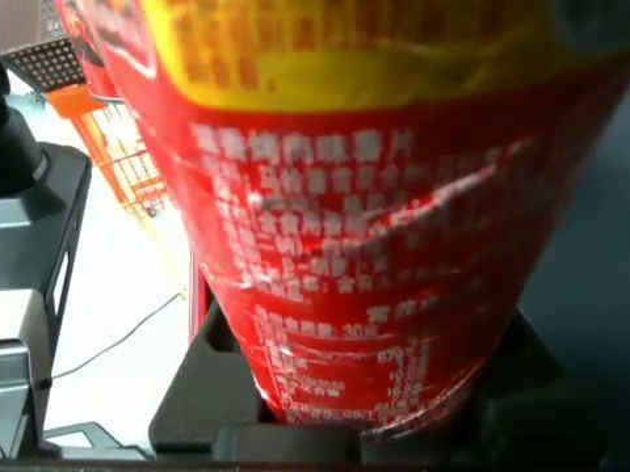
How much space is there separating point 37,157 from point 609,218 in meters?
0.502

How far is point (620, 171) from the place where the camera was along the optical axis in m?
0.258

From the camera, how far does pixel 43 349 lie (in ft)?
1.243

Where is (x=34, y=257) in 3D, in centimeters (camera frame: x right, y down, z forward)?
(-26.4, 2.0, 40.7)

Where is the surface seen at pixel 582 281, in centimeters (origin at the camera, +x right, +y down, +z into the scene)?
(13.7, 2.3, 21.7)

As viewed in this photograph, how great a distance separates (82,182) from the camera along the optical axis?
48.4 centimetres

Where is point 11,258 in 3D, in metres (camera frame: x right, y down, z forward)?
(-0.283, 0.021, 0.402)

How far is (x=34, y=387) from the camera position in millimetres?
357

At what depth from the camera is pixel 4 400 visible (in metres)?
0.345

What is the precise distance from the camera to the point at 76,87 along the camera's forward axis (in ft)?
2.093

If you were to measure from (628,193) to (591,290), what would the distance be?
0.076 meters

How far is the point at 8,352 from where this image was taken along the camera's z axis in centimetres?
34.9

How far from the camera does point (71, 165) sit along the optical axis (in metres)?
0.483

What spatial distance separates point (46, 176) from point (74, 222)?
5.7 cm

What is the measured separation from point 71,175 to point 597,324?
501 mm

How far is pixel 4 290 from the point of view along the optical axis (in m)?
0.381
